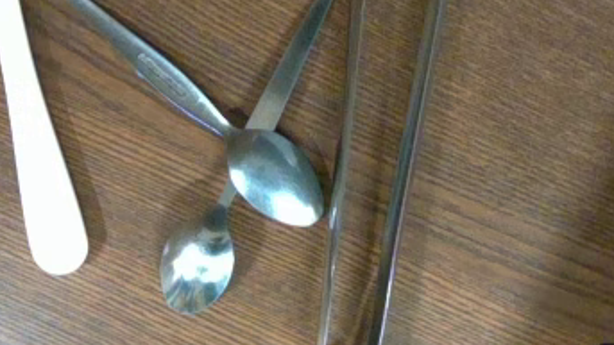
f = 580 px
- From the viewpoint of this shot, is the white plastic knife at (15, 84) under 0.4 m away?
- Yes
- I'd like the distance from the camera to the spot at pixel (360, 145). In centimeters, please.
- 23.2 cm
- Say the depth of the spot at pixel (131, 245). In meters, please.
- 0.229 m
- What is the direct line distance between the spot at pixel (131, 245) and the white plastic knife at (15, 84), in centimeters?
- 7.7 cm
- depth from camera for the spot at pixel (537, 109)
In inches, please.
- 9.2 in
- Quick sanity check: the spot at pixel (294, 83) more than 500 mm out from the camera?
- No
